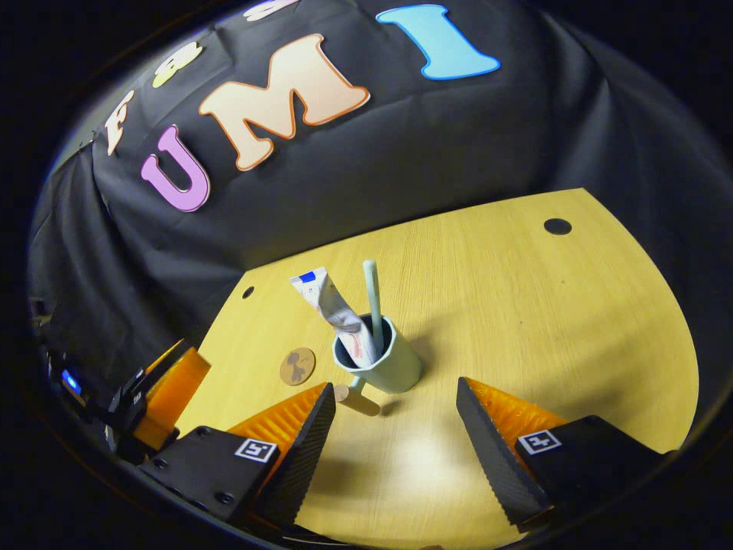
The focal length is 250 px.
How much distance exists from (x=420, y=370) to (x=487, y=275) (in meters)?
0.20

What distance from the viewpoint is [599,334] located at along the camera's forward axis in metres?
0.19

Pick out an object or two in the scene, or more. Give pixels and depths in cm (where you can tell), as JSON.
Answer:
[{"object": "wooden desktop", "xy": [553, 320], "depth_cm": 24.3}, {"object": "pale green cup", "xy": [396, 367], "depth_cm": 23.2}, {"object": "small round brown coaster", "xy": [297, 365], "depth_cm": 38.9}, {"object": "crumpled white toothpaste tube", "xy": [332, 305]}, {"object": "pale toothbrush", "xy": [372, 293], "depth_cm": 23.0}]

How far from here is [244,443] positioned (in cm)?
6.4

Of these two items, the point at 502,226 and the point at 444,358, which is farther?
the point at 502,226

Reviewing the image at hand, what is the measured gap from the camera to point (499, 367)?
0.24 metres

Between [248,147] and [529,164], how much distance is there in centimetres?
63.8

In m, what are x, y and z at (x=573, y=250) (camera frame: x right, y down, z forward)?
(0.337, -0.049, 0.295)

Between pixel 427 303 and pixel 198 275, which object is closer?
pixel 427 303

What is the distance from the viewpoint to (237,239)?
2.150ft

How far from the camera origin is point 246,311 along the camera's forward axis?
24.43 inches

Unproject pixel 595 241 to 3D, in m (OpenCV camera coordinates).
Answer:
(0.391, -0.073, 0.279)

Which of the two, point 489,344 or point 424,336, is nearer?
point 489,344

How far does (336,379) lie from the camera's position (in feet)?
1.11

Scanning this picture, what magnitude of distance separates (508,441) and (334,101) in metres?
0.57

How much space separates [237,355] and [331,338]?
0.28 m

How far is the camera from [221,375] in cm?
47.0

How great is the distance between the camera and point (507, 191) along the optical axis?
0.47 metres
